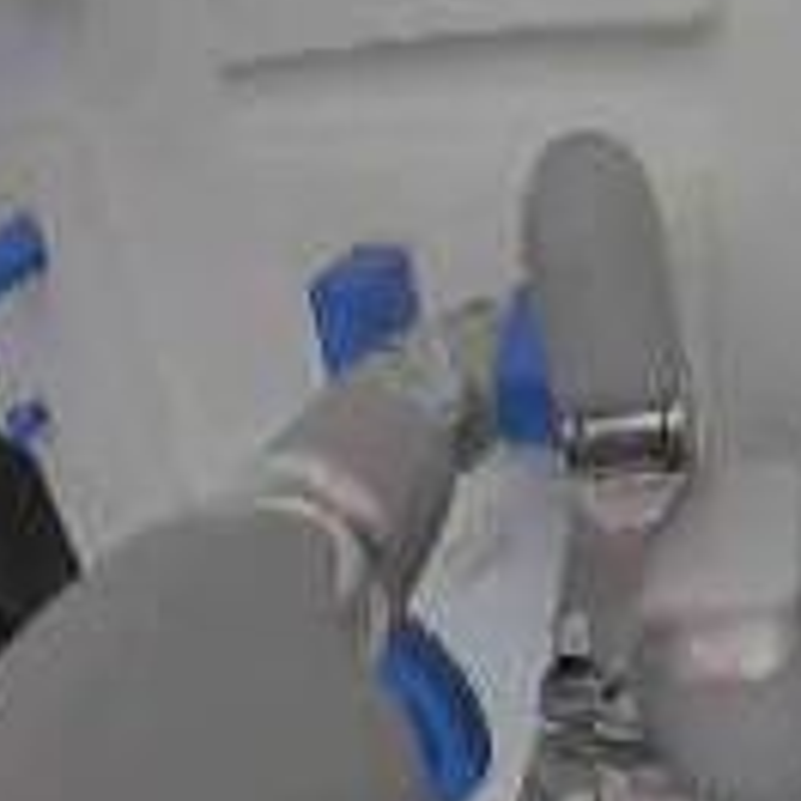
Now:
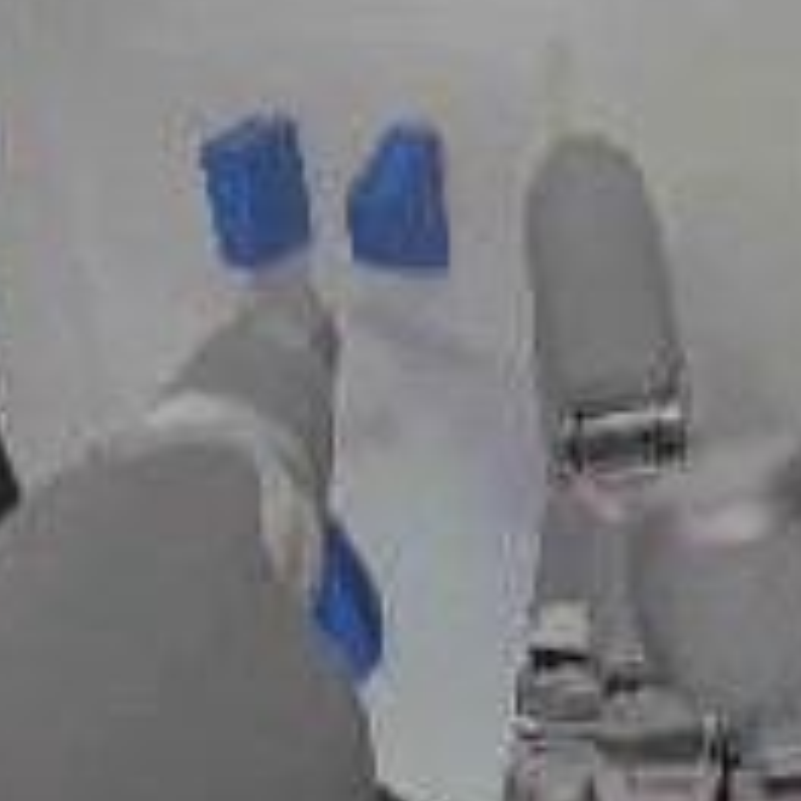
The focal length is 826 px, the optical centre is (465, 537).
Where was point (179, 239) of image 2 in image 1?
[275, 365]
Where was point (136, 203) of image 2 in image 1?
[224, 325]
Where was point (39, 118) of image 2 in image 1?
[114, 234]
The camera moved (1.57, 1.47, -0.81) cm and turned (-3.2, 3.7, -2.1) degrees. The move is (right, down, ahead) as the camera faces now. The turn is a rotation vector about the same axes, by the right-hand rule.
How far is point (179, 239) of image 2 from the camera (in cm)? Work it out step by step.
In image 1: (275, 365)
Lens distortion: too large to triangulate
Estimated depth: about 20.1 cm
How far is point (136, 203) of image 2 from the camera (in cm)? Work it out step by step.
In image 1: (224, 325)
Lens distortion: too large to triangulate
Estimated depth: about 20.5 cm
